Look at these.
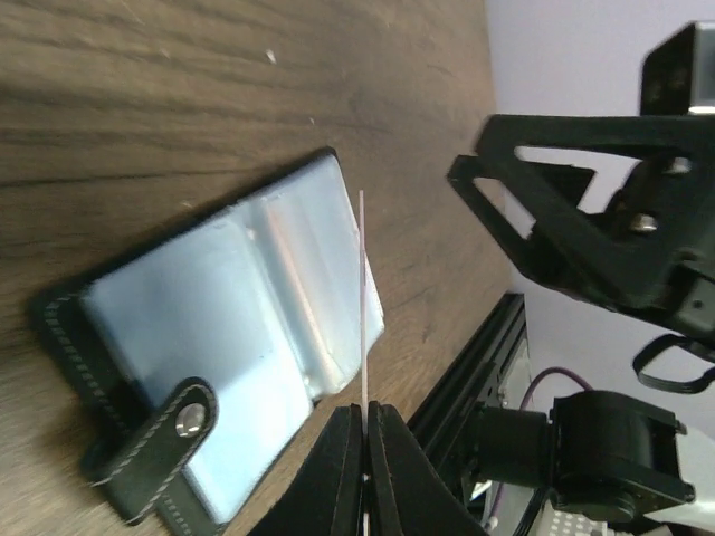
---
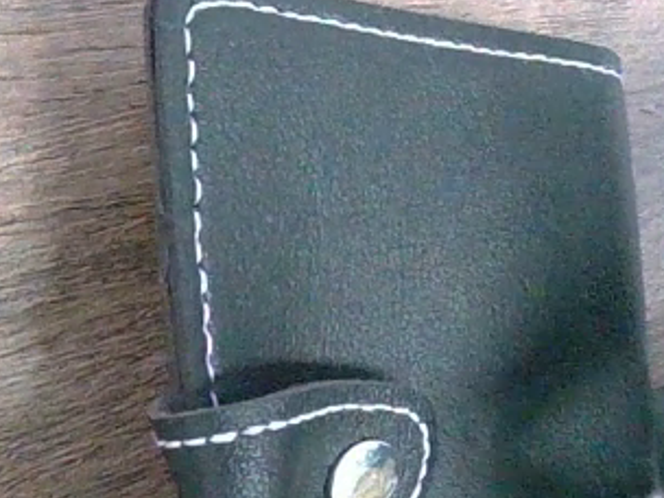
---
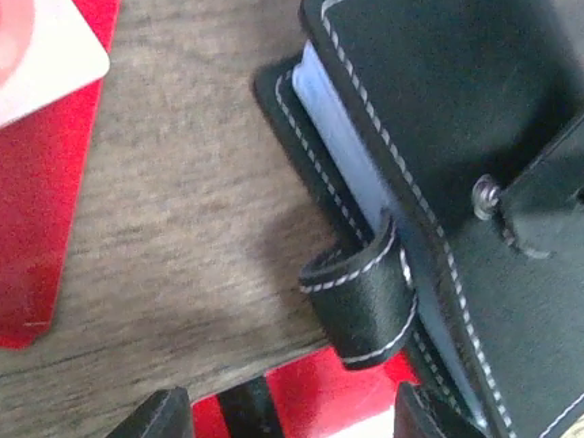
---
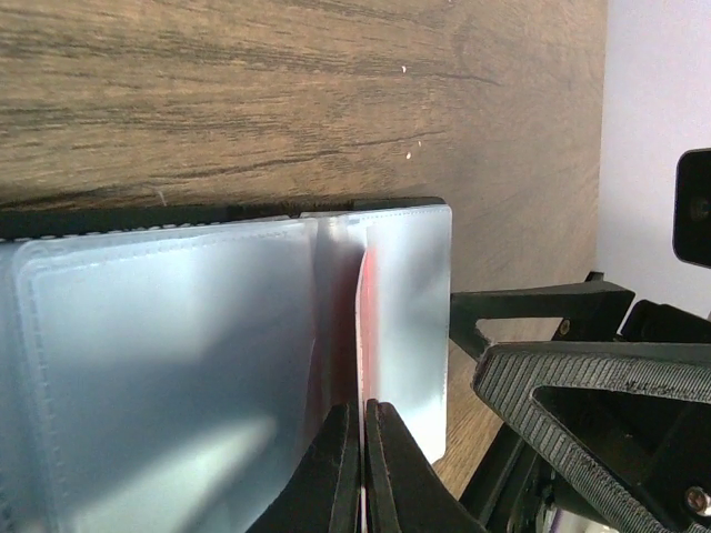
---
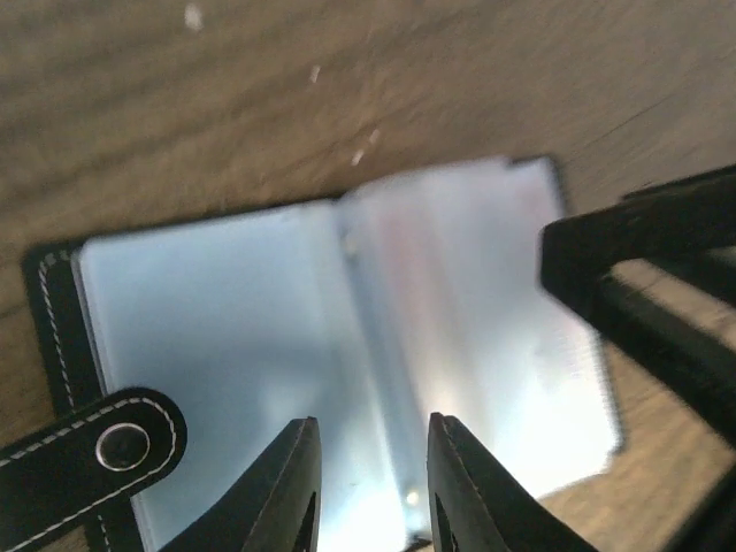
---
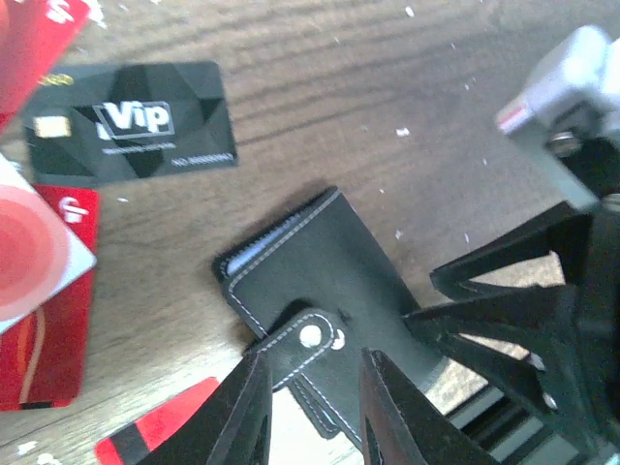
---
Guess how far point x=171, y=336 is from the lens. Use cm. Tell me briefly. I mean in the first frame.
Along the camera's viewing axis, point x=171, y=336 is 13.6 cm out.

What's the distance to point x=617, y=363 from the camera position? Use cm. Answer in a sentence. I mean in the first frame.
The distance between the camera and point x=617, y=363 comes out to 61.3 cm.

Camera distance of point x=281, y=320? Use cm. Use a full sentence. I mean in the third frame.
From where the picture was taken, point x=281, y=320 is about 11.6 cm away.

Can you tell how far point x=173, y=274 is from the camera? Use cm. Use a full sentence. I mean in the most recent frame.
The estimated depth of point x=173, y=274 from the camera is 17.0 cm.

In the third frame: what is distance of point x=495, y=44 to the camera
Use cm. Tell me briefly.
The scene depth at point x=495, y=44 is 11.9 cm.

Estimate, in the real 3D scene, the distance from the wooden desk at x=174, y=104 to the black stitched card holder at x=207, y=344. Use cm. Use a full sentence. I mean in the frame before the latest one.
Measured in 3D, the distance from the wooden desk at x=174, y=104 to the black stitched card holder at x=207, y=344 is 6.4 cm.

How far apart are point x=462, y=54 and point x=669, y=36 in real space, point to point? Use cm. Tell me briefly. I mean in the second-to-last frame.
The straight-line distance between point x=462, y=54 and point x=669, y=36 is 10.1 cm.

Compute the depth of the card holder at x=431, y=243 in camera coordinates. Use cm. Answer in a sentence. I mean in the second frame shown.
The distance between the camera and the card holder at x=431, y=243 comes out to 10.4 cm.

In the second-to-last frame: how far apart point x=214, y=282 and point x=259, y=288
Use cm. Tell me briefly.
Straight-line distance, point x=214, y=282 to point x=259, y=288: 1.1 cm.

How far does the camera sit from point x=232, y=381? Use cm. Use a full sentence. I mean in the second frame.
The estimated depth of point x=232, y=381 from the camera is 8.6 cm.

